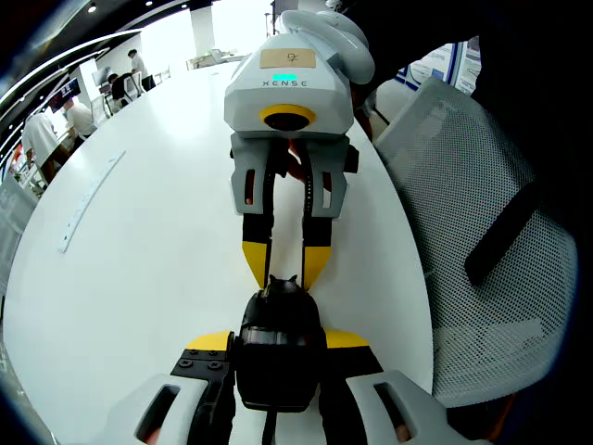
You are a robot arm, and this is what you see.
How far from the camera would you say the spot at x=415, y=256 is?
Answer: about 20.1 centimeters
What depth does the camera see the spot at x=149, y=329 at?
Answer: about 15.2 centimeters
Report the depth value at the spot at x=342, y=318.
Answer: about 16.7 centimeters
how far is the spot at x=415, y=256 from the spot at x=342, y=318 in real life
Answer: about 12.2 centimeters
From the camera, how far is the spot at x=232, y=305?
Answer: about 17.3 centimeters
What's the depth of the spot at x=160, y=366 in this frame?
Answer: about 13.2 centimeters
